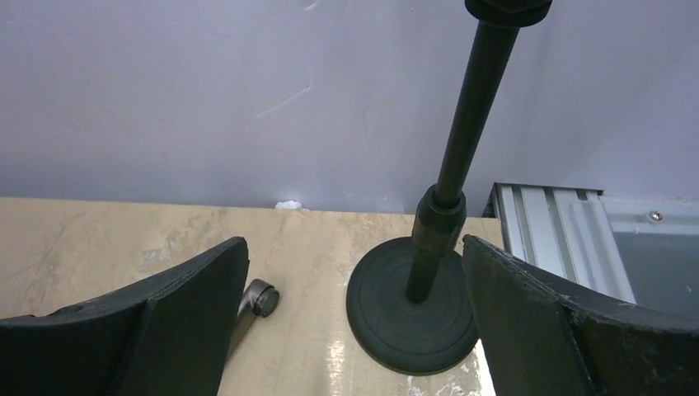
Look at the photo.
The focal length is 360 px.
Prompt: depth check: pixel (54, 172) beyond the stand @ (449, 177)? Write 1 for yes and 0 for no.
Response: 1

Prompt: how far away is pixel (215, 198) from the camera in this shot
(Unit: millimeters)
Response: Approximately 375 mm.

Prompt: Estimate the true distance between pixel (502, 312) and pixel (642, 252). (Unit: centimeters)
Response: Approximately 27.0 cm.

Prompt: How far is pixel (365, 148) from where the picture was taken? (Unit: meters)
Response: Approximately 0.313 m.

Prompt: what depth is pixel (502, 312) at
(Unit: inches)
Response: Approximately 4.4 in.

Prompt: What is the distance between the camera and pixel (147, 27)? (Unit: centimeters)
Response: Approximately 23.7 cm.

